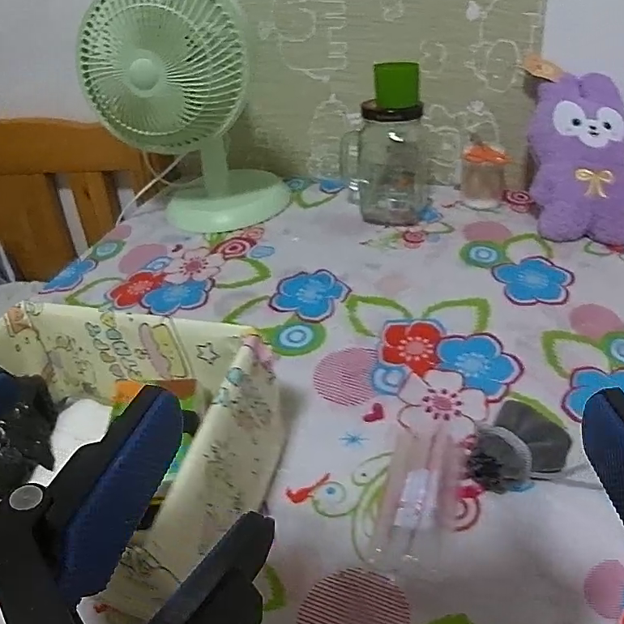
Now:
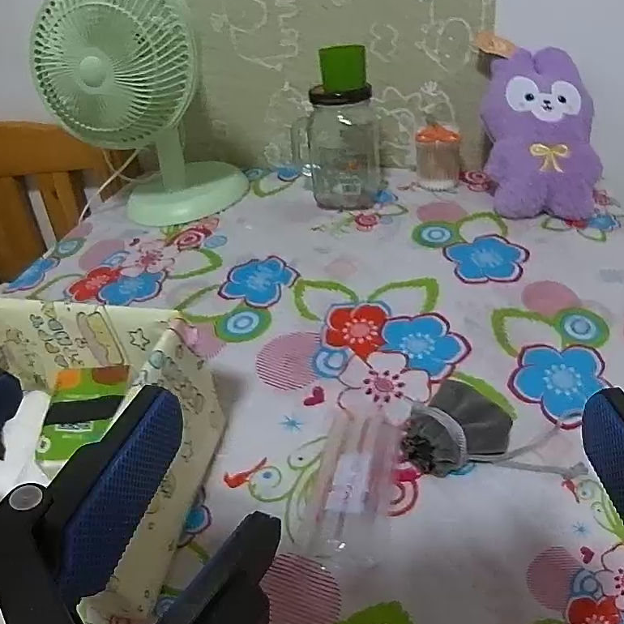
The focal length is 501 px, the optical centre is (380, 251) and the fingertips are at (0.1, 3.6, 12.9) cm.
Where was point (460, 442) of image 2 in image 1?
[526, 460]
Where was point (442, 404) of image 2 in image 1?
[507, 424]
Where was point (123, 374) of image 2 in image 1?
[191, 388]
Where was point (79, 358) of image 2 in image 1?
[137, 369]
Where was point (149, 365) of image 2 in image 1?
[228, 382]
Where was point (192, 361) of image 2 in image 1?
[264, 378]
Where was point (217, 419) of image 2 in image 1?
[279, 434]
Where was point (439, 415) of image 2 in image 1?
[506, 435]
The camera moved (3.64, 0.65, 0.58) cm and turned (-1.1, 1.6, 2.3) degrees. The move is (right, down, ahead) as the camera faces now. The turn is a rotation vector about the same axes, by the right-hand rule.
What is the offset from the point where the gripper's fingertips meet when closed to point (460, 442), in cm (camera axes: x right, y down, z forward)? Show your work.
In image 1: (526, 460)
Lens distortion: too large to triangulate
Depth ~ 25.9 cm
Right of the camera ~ 4.4 cm
Down from the camera ~ 10.5 cm
Offset = (right, down, depth) - fingertips = (4.4, 10.5, 25.9) - (0.1, 3.6, 12.9) = (4.3, 6.9, 13.0) cm
Between the fingers? no
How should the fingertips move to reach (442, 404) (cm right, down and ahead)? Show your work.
In image 1: (507, 424)
Lens distortion: too large to triangulate
Depth ~ 28.4 cm
Right of the camera ~ 3.7 cm
Down from the camera ~ 9.0 cm
Offset = (right, down, depth) - fingertips = (3.7, 9.0, 28.4) - (0.1, 3.6, 12.9) = (3.6, 5.4, 15.5) cm
Between the fingers? no
